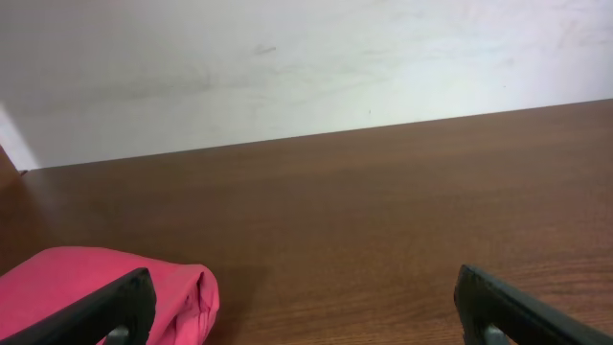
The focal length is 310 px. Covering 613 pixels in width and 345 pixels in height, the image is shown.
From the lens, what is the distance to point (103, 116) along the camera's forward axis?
58.5 cm

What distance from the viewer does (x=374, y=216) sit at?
387 mm

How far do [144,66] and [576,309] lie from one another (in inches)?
26.03

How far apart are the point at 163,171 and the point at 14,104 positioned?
30.4 cm

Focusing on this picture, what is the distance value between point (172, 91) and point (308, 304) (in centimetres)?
46.6

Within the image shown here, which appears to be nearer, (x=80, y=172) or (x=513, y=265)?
(x=513, y=265)

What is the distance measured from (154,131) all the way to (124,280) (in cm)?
58.9

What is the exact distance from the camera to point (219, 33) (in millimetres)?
528

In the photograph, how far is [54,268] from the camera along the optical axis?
0.278 meters

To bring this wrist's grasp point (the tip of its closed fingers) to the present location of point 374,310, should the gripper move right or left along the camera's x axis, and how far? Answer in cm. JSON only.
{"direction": "right", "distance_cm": 6.0}

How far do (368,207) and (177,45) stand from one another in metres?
0.423

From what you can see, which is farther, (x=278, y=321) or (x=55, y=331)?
(x=278, y=321)

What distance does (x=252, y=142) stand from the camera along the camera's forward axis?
626 millimetres

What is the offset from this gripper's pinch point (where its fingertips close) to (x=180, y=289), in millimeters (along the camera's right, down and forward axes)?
(-97, 56, 143)

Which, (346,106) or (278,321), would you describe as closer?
(278,321)

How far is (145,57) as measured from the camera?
54.0 centimetres

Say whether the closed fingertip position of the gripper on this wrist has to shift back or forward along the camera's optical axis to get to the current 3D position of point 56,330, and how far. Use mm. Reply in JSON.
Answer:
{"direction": "back", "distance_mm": 35}

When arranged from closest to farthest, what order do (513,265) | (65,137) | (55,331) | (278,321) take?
(55,331)
(278,321)
(513,265)
(65,137)

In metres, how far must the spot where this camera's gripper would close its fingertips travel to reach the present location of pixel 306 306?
0.208

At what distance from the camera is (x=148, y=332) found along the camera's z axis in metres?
0.092

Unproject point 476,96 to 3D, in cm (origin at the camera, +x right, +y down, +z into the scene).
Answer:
(33.2, -15.1, 60.6)

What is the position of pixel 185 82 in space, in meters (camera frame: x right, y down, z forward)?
(-0.222, -0.164, 0.564)

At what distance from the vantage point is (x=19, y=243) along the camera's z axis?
1.366ft

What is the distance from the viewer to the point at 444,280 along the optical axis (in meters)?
0.292

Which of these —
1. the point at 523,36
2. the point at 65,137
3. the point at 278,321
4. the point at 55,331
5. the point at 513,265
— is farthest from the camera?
the point at 65,137

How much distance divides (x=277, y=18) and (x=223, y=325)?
0.467 metres

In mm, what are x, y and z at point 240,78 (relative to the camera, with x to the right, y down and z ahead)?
(-121, -173, 566)
